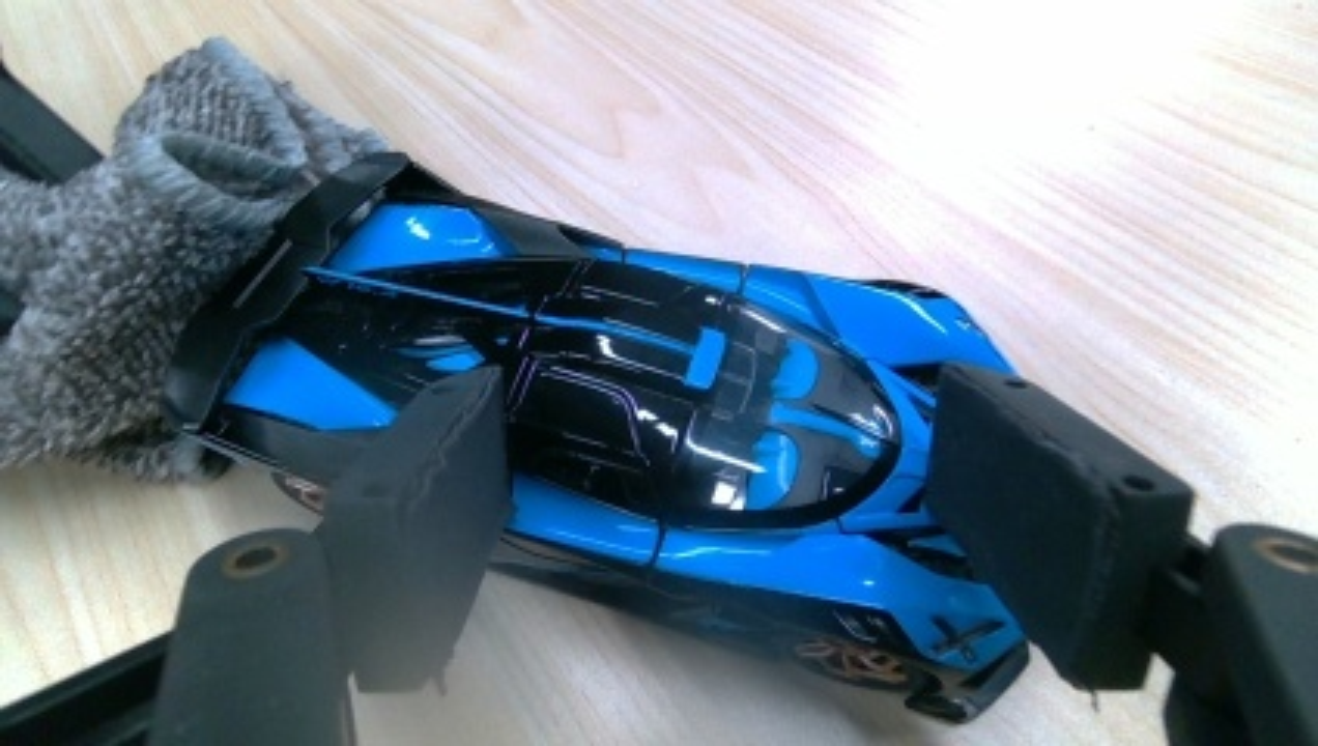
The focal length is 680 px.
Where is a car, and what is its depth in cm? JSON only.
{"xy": [719, 386], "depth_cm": 10.4}
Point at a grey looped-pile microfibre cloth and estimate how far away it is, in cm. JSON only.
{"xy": [125, 240], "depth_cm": 11.0}
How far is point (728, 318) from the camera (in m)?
0.114
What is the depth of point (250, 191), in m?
0.123
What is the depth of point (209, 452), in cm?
13.7
